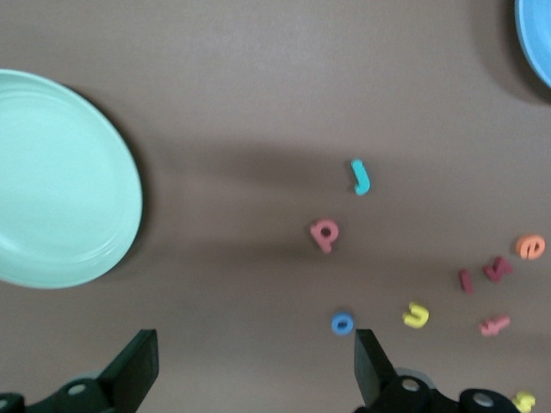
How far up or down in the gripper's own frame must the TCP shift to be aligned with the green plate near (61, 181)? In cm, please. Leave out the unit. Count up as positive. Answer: 7.6
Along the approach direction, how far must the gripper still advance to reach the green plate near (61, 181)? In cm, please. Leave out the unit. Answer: 15.1
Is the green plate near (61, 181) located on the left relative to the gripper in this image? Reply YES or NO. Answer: YES
